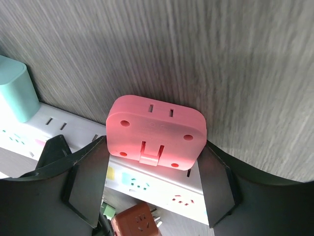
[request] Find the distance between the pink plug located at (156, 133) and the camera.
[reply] 0.121 m.
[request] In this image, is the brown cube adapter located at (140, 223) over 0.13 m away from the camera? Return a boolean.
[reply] True
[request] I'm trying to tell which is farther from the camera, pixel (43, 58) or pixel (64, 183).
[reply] Pixel (43, 58).
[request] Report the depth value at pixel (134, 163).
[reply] 0.154 m.
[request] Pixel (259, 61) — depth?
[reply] 0.089 m.
